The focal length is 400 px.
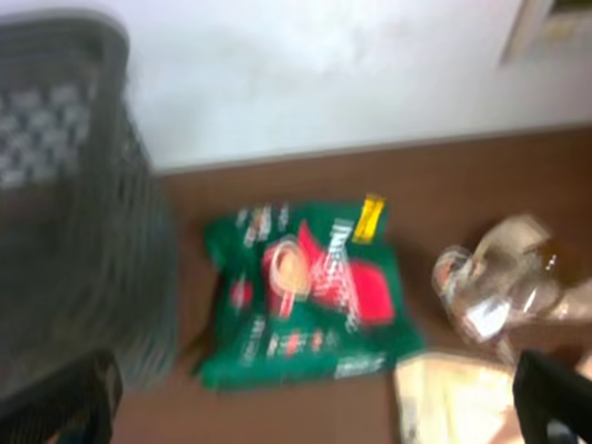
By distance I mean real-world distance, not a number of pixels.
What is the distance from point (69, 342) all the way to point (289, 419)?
0.243m

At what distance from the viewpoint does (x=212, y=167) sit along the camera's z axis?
24.21 inches

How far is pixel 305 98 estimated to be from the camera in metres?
0.525

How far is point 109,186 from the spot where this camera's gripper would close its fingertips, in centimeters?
21.5

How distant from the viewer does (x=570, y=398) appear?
7.1 centimetres

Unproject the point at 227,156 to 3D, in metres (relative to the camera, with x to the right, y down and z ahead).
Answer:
(-0.102, -0.100, 0.610)

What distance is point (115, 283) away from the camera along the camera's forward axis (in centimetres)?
28.6

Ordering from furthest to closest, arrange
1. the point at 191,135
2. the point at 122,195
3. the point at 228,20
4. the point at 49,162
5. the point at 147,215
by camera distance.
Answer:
1. the point at 191,135
2. the point at 49,162
3. the point at 228,20
4. the point at 147,215
5. the point at 122,195

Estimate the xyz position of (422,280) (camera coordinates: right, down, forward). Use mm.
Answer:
(155, 72, 483)

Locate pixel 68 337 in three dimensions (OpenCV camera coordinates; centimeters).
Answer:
(-14.2, 7.2, 25.7)

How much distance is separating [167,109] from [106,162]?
0.957 feet

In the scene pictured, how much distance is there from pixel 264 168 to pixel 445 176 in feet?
0.873

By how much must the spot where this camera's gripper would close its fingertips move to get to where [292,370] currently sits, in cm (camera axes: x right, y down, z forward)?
(-0.8, 10.6, 28.5)

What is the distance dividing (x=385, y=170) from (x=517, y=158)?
0.198 meters

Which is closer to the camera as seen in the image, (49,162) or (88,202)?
(88,202)

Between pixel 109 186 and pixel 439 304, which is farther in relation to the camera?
pixel 439 304

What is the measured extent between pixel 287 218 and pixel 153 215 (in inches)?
5.36

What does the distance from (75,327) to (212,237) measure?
0.725 feet

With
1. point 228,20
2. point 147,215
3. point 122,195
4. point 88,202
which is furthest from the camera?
point 228,20

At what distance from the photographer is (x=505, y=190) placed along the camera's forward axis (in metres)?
0.543

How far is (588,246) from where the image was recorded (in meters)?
0.486

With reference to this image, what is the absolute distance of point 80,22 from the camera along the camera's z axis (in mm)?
338

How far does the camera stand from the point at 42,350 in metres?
0.252

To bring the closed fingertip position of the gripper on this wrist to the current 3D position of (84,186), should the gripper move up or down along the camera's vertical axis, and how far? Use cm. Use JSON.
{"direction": "up", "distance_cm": 5.6}

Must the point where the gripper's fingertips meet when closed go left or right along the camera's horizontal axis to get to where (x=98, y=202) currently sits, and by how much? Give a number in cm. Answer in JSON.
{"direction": "left", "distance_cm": 12.4}

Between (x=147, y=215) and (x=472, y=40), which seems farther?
(x=472, y=40)

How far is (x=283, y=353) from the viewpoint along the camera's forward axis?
14.61 inches
